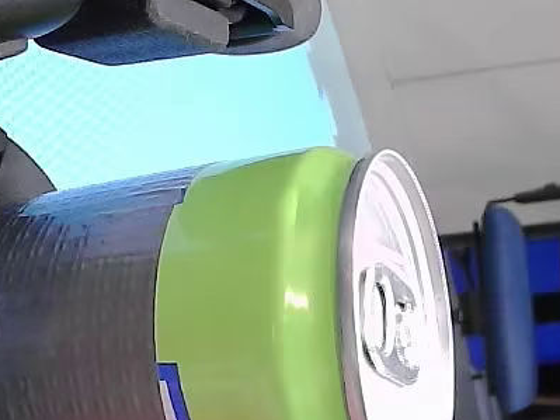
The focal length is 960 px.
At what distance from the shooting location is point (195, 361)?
0.379 ft

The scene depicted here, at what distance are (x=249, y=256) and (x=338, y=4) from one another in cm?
247.0

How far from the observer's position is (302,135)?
539 millimetres

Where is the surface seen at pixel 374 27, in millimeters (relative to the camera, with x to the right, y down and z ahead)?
(262, -494, 2507)

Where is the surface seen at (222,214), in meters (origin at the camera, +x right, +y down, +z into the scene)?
(-0.007, 0.001, 0.123)

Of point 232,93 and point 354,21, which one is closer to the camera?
point 232,93

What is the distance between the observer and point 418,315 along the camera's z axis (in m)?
0.141

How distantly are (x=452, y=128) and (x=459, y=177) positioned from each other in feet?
0.480

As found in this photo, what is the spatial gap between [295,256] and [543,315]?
2431 millimetres

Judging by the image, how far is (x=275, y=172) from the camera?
0.126 metres

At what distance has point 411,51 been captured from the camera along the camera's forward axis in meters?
2.499

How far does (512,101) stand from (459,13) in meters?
0.276

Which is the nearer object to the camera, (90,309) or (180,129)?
(90,309)

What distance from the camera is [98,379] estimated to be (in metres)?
0.121

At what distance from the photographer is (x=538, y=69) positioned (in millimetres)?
2397

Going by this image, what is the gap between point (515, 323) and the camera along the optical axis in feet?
6.833

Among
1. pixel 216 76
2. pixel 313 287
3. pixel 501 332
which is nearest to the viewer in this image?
pixel 313 287

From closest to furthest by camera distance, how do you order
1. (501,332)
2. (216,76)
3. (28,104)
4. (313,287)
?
(313,287)
(28,104)
(216,76)
(501,332)

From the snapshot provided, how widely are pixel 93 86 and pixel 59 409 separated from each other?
0.226m

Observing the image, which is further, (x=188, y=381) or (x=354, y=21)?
(x=354, y=21)

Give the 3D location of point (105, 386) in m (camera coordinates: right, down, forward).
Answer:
(-0.022, 0.023, 0.121)

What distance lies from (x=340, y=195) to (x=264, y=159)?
0.014 m

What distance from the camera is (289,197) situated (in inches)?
4.77
